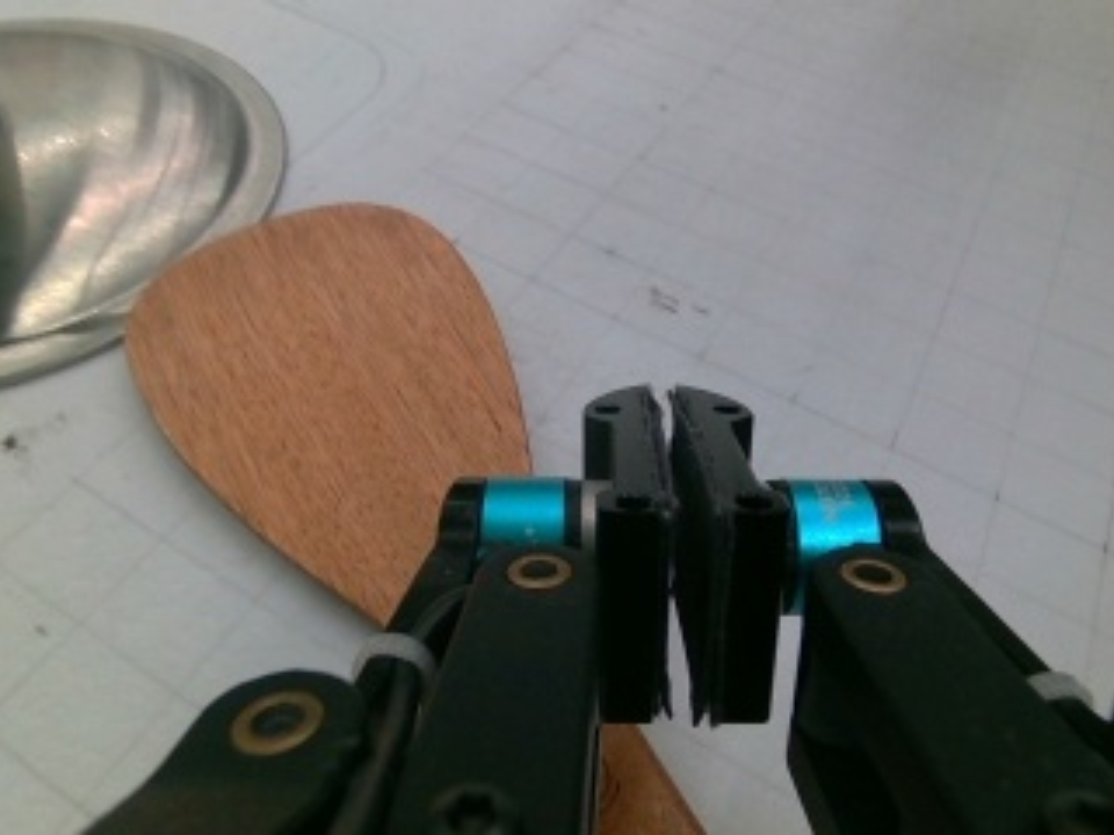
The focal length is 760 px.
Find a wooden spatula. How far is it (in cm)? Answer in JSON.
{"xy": [318, 360], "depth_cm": 16.4}
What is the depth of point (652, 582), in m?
0.07
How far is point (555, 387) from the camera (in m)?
0.17
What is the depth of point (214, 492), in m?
0.15
